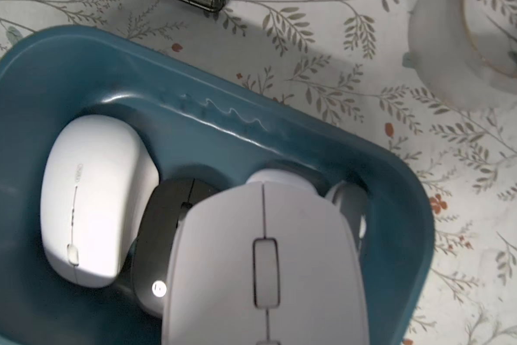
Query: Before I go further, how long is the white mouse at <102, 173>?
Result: It's 106 millimetres long.
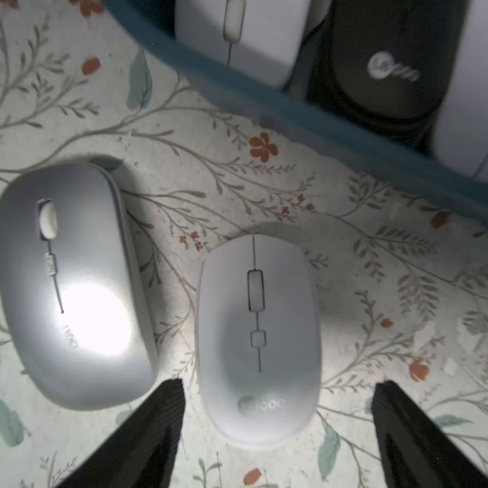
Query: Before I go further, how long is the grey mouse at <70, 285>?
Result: It's 106 millimetres long.
